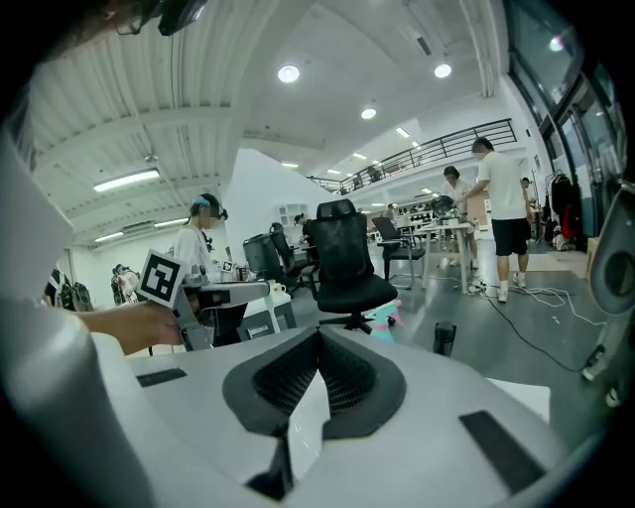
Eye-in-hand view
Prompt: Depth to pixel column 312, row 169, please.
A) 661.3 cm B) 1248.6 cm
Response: A

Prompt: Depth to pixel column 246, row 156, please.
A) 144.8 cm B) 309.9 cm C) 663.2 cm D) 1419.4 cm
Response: B

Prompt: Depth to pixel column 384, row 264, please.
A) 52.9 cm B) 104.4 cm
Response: B

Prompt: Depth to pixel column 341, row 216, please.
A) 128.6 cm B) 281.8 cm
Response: A

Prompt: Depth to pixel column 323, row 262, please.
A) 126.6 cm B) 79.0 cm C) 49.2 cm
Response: A

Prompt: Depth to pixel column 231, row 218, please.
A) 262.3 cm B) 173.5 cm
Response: A

